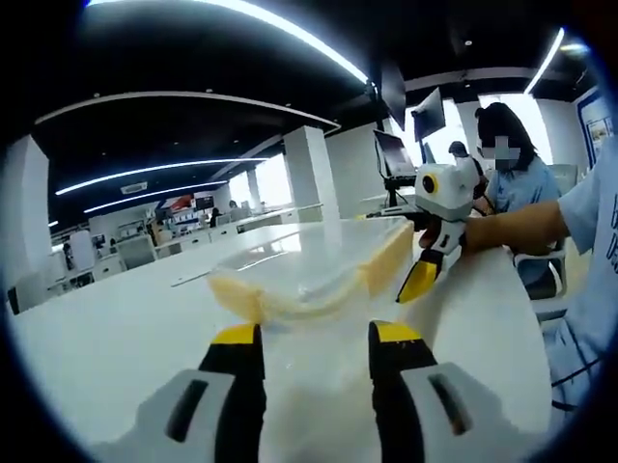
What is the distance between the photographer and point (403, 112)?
3.306ft

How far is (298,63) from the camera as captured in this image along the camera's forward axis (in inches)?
89.01

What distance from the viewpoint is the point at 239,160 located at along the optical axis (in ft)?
18.814

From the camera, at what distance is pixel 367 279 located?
0.117 m

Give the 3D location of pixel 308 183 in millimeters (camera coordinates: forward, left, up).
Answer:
(4613, 140, 1086)

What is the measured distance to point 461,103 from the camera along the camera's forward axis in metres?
3.063

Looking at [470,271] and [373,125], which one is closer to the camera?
[470,271]

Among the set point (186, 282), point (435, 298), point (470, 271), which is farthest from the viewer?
point (186, 282)

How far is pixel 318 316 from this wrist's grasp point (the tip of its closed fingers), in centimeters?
3.4

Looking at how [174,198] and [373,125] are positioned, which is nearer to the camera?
[373,125]

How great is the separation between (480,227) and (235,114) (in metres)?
4.200

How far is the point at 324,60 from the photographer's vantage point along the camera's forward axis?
7.422 feet

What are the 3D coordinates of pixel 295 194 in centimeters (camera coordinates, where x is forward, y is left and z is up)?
(492.3, 45.7, 89.3)

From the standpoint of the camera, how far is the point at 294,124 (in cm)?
444.5

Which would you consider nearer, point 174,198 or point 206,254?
point 206,254

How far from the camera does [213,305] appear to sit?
0.259 meters

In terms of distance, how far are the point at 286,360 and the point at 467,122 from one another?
17.287ft

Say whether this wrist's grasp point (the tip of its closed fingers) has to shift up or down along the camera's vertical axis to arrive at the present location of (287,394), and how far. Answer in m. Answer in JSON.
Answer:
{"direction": "down", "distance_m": 0.058}

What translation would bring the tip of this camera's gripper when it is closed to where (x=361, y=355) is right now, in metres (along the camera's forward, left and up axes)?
(0.004, -0.038, -0.043)

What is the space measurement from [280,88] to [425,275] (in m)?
3.728

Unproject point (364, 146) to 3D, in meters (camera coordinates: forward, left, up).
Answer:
(4.805, -1.283, 2.177)

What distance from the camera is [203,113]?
2827mm

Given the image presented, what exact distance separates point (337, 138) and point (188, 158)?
4.132 meters

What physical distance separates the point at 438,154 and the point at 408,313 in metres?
4.880

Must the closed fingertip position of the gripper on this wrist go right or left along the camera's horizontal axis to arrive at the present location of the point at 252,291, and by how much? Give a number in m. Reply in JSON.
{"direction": "left", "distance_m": 0.032}

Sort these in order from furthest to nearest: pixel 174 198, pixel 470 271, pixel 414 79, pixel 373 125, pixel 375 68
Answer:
pixel 174 198 > pixel 373 125 > pixel 414 79 > pixel 375 68 > pixel 470 271

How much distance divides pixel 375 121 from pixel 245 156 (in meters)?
3.860
